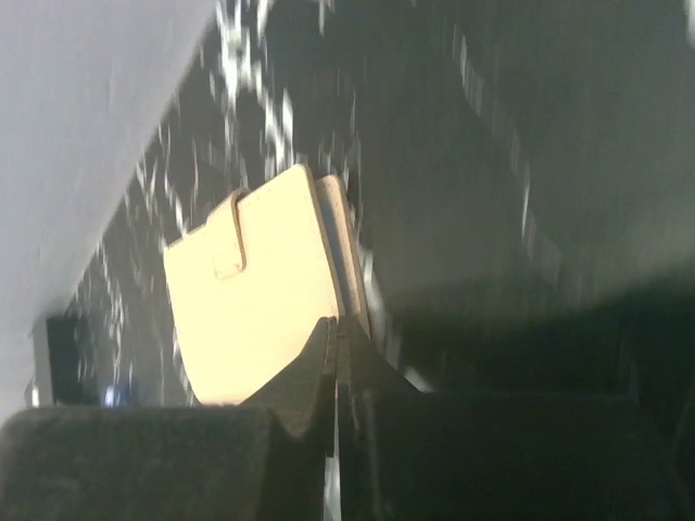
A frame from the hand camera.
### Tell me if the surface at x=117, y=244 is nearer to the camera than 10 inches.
nope

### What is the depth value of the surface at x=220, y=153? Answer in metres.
0.230 metres

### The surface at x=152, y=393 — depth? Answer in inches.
12.5 inches

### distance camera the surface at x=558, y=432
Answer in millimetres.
32 millimetres

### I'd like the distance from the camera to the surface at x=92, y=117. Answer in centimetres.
27.8 centimetres

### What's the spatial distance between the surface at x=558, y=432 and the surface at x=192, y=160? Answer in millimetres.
252 millimetres

